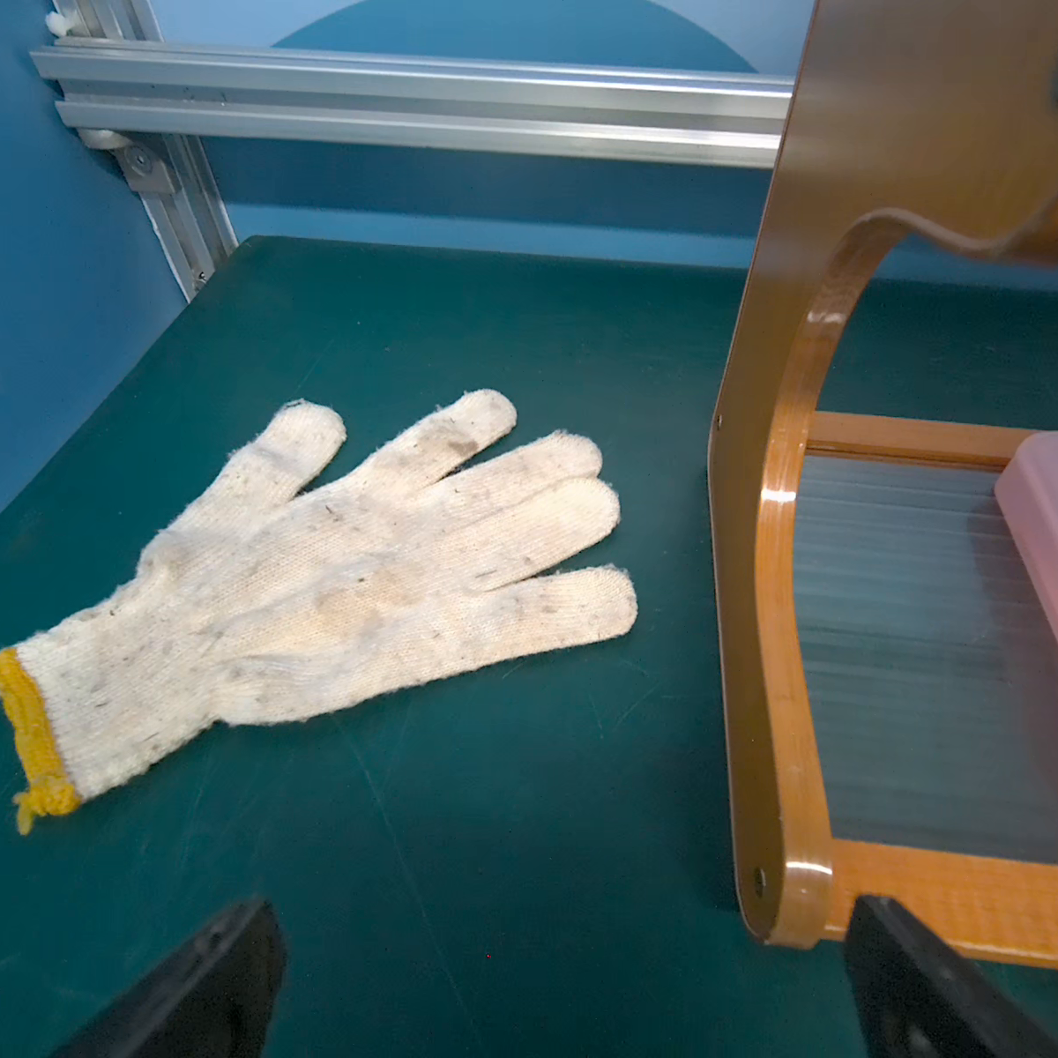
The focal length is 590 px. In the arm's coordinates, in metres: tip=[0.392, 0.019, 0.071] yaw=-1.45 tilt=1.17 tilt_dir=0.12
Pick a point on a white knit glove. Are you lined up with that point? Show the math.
White knit glove: at (290, 607)
Where the gripper would land if lowered vertically: (560, 977)
Gap right in the picture ≈ -0.088 m
Gap up in the picture ≈ 0.092 m
Picture right, in the arm's axes = (cos(yaw), sin(yaw)) = (cos(-1.45), sin(-1.45)) = (0.121, -0.993)
Picture up, in the arm's axes = (-sin(yaw), cos(yaw)) = (0.993, 0.121)
Move = gap right · picture right + gap up · picture up = -0.088 · (0.121, -0.993) + 0.092 · (0.993, 0.121) = (0.081, 0.099) m
New position = tip + move = (0.392, 0.019) + (0.081, 0.099) = (0.473, 0.118) m
Distance to move = √(0.081² + 0.099²) = 0.128 m
Lined up (within 0.02 m)? 0.128 ≥ 0.02, so no
